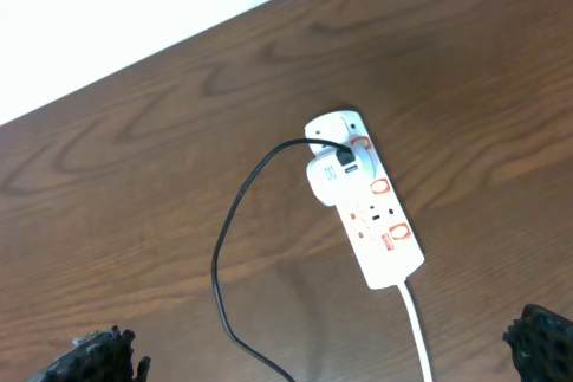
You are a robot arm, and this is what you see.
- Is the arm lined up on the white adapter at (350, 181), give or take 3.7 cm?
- Nope
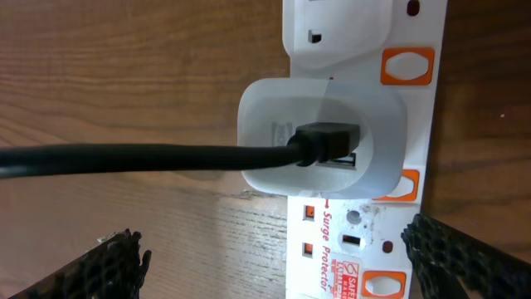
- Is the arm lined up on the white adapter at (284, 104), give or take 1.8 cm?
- Nope
